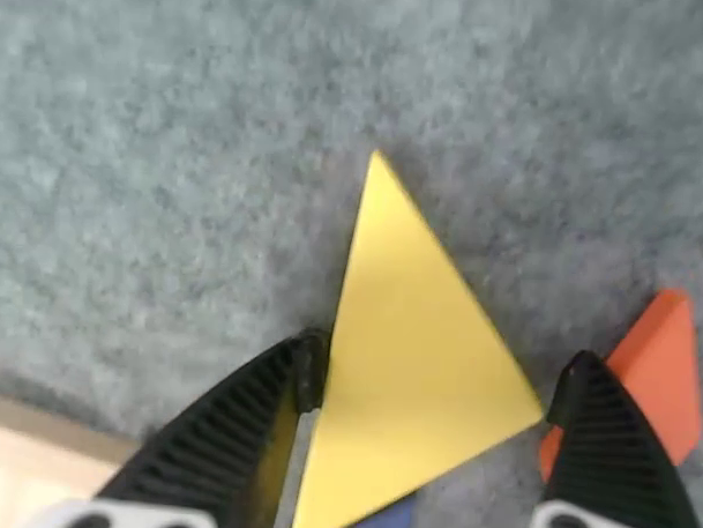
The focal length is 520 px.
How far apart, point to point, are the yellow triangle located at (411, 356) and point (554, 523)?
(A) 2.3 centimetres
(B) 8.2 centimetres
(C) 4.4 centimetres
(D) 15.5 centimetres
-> C
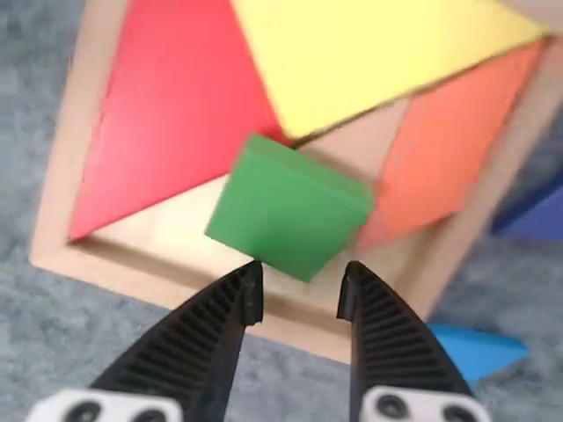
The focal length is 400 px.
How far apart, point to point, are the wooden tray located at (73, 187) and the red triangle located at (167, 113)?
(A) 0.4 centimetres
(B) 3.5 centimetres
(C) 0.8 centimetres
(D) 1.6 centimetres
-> B
